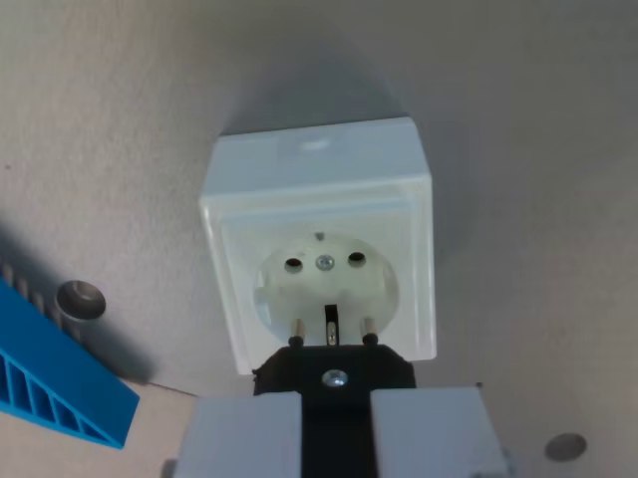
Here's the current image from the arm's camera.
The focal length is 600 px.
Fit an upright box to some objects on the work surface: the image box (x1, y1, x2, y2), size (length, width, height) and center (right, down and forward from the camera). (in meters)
white power socket: [200, 118, 436, 374]; [0.058, 0.058, 0.050]; [0.002, 0.000, 0.183] m

